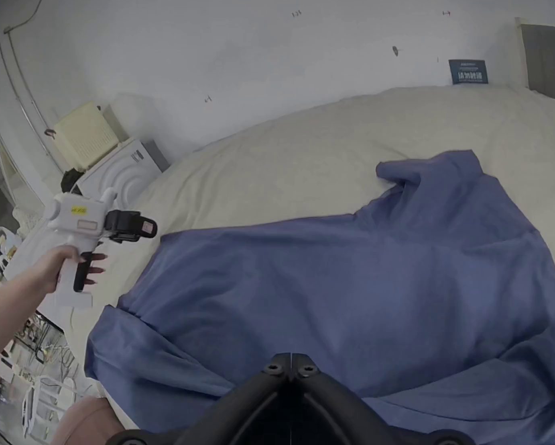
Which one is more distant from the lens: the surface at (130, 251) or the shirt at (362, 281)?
The surface at (130, 251)
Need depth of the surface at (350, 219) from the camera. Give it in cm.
~27.6cm
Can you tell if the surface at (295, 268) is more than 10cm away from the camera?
Yes
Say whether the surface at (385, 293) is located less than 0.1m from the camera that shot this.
No
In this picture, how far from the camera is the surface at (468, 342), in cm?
~11.7cm
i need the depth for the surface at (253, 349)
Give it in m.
~0.197m
